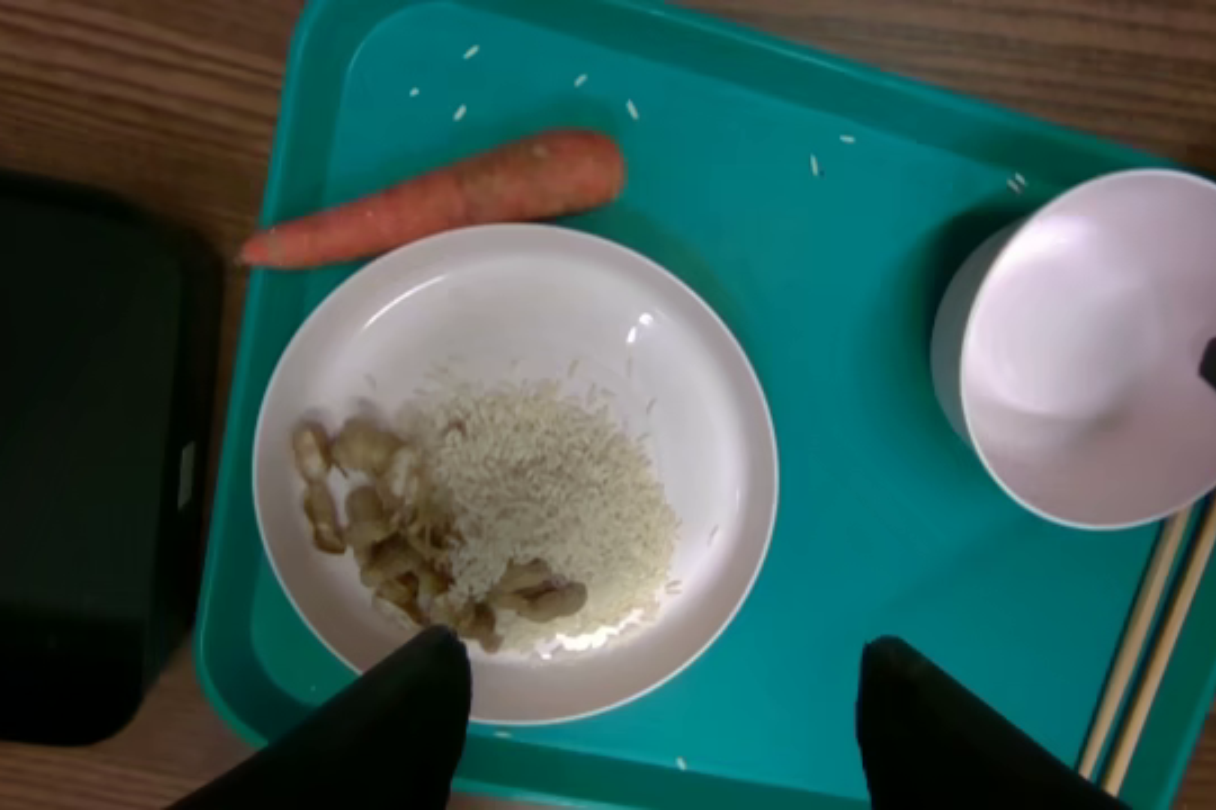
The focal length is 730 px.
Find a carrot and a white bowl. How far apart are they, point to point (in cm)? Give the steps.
Carrot: pixel (552, 176), depth ≈ 23.7 cm
White bowl: pixel (1093, 300), depth ≈ 28.7 cm
Offset across the image ≈ 20.8 cm
Depth offset = 28.7 − 23.7 = 5.0 cm
Straight-line distance = √(offset across the image² + depth offset²) = √(20.8² + 5.0²) = 21.4 cm
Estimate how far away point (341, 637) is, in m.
0.265
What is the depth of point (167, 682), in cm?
28.4
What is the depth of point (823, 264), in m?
0.278
